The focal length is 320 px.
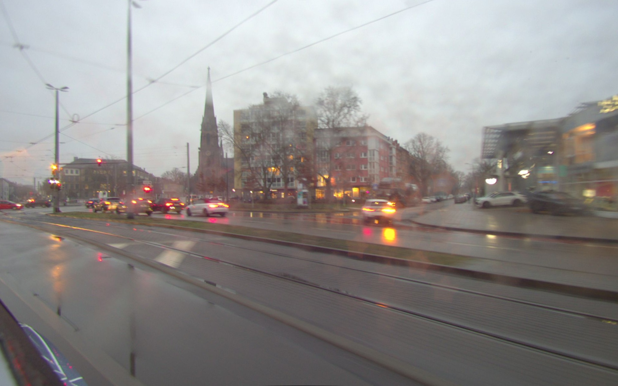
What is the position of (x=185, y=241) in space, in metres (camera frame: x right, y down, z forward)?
(-4.01, 1.63, 10.83)

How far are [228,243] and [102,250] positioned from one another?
11.5 feet

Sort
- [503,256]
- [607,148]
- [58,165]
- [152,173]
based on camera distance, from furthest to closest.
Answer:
[152,173] > [58,165] > [607,148] > [503,256]

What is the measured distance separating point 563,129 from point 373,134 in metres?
49.7

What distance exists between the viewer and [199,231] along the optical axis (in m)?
13.4

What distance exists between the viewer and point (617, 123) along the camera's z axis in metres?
19.4

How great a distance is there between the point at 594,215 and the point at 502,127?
32.0ft

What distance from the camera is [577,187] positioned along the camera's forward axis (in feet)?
87.8

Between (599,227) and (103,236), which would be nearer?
(103,236)

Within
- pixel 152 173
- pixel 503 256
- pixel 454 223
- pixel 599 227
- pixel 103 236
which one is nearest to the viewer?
pixel 503 256

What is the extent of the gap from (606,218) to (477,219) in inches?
284

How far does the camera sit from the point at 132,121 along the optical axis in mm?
20804

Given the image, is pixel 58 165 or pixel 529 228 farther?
pixel 58 165

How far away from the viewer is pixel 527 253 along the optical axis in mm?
8318

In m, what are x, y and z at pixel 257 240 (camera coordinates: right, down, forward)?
(-1.53, 1.54, 10.54)

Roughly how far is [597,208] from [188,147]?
50.8m

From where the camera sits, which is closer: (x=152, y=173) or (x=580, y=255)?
(x=580, y=255)

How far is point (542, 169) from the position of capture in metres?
28.6

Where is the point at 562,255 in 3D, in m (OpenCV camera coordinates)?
(6.58, 1.57, 8.19)

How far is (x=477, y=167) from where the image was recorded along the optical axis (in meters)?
71.7

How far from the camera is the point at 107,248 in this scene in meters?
9.12

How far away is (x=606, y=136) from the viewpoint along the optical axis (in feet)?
66.0

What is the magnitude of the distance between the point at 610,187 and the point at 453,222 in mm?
16163
